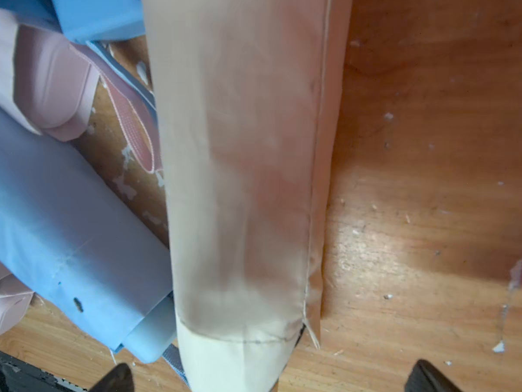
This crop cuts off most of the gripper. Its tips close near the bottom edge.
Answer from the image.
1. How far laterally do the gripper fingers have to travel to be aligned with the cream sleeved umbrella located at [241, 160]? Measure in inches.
0.4 inches to the left
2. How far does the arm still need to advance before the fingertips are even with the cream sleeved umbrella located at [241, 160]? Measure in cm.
1.8 centimeters
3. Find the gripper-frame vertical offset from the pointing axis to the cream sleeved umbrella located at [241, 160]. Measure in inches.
2.5 inches up
